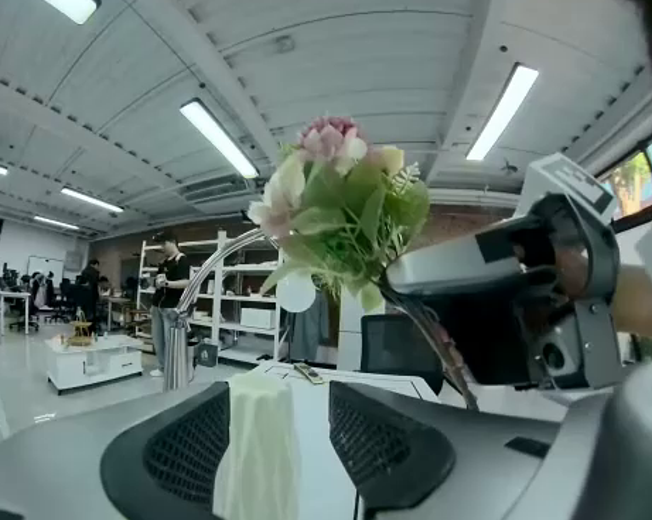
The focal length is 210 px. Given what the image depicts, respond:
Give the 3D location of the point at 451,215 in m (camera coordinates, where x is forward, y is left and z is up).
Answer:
(3.038, -1.859, 0.661)

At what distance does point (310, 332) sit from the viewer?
2493mm

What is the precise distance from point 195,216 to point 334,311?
3162 mm

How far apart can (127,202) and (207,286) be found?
2.426 metres

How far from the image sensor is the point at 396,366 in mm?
1107

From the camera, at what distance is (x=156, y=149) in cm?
202.1

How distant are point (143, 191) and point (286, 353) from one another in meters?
3.712

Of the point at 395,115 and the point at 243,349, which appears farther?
the point at 243,349

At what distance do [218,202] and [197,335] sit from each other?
219.4 cm

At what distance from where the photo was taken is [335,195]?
14.7 centimetres

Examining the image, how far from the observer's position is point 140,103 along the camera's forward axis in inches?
52.85

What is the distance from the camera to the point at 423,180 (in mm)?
2898

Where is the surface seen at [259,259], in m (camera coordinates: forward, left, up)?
(3.259, 1.043, 0.019)

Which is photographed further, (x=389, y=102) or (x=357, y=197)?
(x=389, y=102)

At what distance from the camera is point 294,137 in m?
2.254

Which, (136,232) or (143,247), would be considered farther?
(136,232)

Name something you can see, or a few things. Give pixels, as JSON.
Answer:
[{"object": "vase", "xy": [256, 479]}]

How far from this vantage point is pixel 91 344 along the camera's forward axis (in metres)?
1.189
